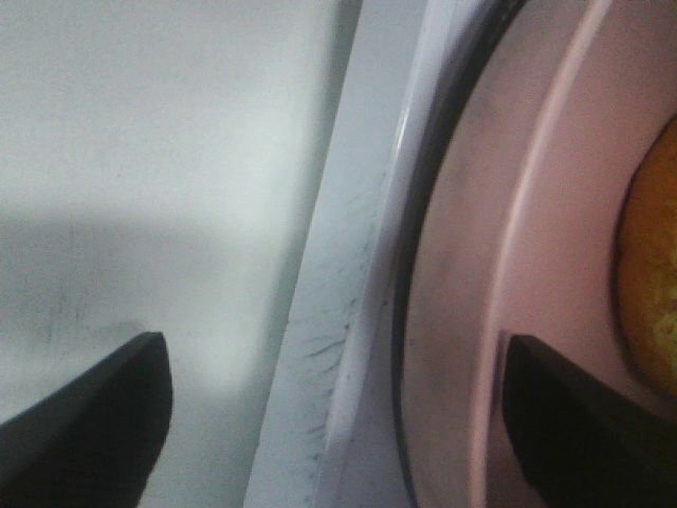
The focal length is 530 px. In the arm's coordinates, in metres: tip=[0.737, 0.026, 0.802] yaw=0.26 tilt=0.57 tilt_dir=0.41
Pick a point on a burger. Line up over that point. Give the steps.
Burger: at (651, 287)
Going straight down, the gripper lands at: (339, 371)
Offset right in the image ≈ 0.087 m
Offset up in the image ≈ 0.010 m
Image right, in the arm's axes = (cos(yaw), sin(yaw)) = (cos(0.26), sin(0.26)) = (0.966, 0.257)
Image up, in the arm's axes = (-sin(yaw), cos(yaw)) = (-0.257, 0.966)
Move = offset right × image right + offset up × image up = 0.087 × (0.966, 0.257) + 0.010 × (-0.257, 0.966) = (0.081, 0.032) m
Goal = tip + move = (0.737, 0.026) + (0.081, 0.032) = (0.818, 0.058) m
Distance to move = √(0.081² + 0.032²) = 0.087 m
Lined up to begin with (within 0.02 m)? 0.087 ≥ 0.02, so no
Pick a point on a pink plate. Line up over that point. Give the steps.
Pink plate: at (476, 266)
Going straight down, the gripper lands at: (339, 371)
Offset right in the image ≈ 0.004 m
Offset up in the image ≈ 0.035 m
Image right, in the arm's axes = (cos(yaw), sin(yaw)) = (cos(0.26), sin(0.26)) = (0.966, 0.257)
Image up, in the arm's axes = (-sin(yaw), cos(yaw)) = (-0.257, 0.966)
Move = offset right × image right + offset up × image up = 0.004 × (0.966, 0.257) + 0.035 × (-0.257, 0.966) = (-0.005, 0.035) m
Goal = tip + move = (0.737, 0.026) + (-0.005, 0.035) = (0.732, 0.061) m
Distance to move = √((-0.005)² + 0.035²) = 0.035 m
Lined up to begin with (within 0.02 m)? 0.035 ≥ 0.02, so no
